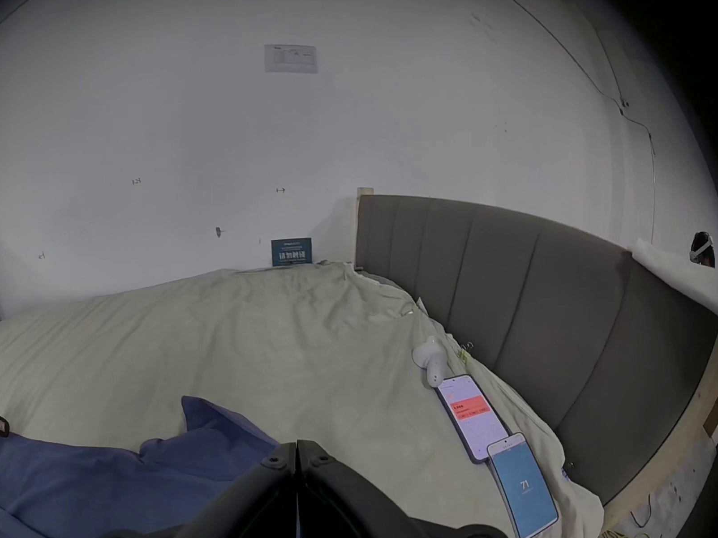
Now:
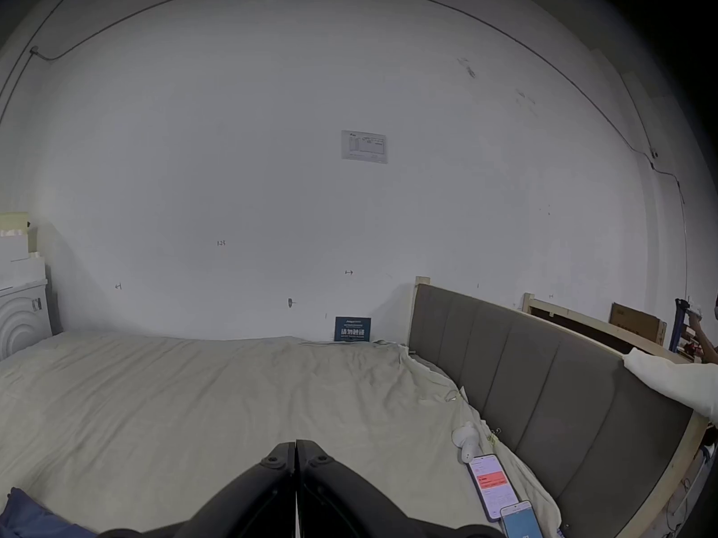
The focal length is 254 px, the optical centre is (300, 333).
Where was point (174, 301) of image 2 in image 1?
[97, 255]
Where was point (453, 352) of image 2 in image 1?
[405, 260]
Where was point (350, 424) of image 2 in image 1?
[283, 352]
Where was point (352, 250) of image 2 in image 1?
[282, 166]
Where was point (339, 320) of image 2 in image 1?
[275, 243]
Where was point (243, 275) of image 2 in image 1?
[163, 210]
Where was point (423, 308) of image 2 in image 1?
[367, 220]
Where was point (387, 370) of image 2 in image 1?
[330, 288]
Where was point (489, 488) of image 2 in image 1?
[468, 419]
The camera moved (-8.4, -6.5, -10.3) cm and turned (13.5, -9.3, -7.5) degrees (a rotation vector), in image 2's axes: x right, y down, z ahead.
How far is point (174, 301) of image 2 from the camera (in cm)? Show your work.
Match in image 1: (97, 255)
Lens distortion: too large to triangulate
Depth by eye ≈ 120.0 cm
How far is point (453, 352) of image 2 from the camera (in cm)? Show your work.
Match in image 1: (405, 260)
Lens distortion: too large to triangulate
Depth by eye ≈ 71.8 cm
